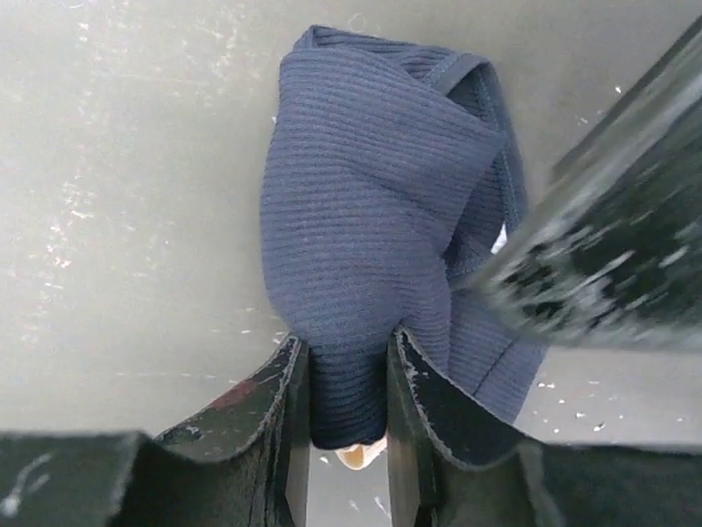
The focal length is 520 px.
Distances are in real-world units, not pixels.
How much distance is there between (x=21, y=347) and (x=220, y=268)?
59 mm

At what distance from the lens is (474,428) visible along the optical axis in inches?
3.01

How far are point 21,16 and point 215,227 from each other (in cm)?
7.0

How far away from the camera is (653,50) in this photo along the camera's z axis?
0.170 m

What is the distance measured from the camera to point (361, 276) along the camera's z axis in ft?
0.398

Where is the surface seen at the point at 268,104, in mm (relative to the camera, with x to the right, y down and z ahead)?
(-23, -45, 148)

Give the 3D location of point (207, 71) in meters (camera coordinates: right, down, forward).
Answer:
(-0.039, -0.052, 0.142)

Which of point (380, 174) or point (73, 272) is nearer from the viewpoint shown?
point (380, 174)

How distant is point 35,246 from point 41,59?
0.049 meters

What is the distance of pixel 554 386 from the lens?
196 millimetres

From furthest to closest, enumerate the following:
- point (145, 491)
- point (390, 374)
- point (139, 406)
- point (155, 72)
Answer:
point (139, 406), point (155, 72), point (390, 374), point (145, 491)

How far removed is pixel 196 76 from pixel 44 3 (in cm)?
3.9

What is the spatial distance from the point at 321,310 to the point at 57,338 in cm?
8.4

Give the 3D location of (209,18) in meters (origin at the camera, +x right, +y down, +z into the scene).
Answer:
(-0.038, -0.065, 0.139)

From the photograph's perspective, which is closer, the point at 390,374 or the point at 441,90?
the point at 390,374

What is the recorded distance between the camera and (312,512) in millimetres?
186

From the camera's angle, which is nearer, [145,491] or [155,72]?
[145,491]

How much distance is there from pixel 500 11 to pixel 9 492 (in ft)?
0.547

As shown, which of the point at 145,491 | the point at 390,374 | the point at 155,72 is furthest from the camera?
the point at 155,72

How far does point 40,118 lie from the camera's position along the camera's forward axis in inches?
5.36

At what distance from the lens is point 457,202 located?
0.461 ft

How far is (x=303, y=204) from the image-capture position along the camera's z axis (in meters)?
0.121

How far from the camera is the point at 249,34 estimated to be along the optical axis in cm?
14.2
